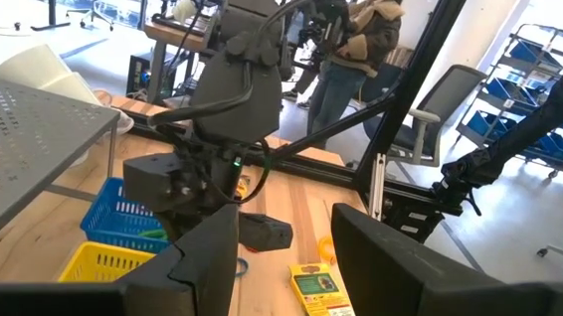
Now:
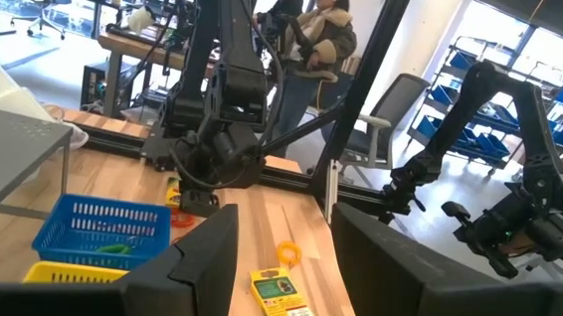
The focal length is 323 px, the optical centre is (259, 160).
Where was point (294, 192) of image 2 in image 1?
[337, 186]
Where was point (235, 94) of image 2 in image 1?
moved
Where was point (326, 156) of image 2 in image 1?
[372, 150]
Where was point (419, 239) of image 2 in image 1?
[465, 242]
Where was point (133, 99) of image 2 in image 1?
[176, 89]
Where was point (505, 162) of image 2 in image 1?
out of view
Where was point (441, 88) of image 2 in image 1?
[497, 82]
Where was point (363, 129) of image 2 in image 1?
[409, 123]
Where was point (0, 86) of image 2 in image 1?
[55, 71]
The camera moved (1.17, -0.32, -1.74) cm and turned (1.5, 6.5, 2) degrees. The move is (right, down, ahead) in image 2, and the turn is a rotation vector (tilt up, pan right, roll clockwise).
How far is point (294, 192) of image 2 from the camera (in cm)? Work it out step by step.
In image 1: (337, 186)
Lens distortion: small
With the camera's turn undone = (337, 186) rotated by (-1.5, -6.5, -2) degrees = (300, 192)
Disparity in x = 300 − 294 = 6 px, too small to triangulate
Estimated depth ≈ 80.4 cm
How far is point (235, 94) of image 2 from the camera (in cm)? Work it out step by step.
In image 1: it moved, so can't triangulate
Estimated depth ≈ 43.1 cm
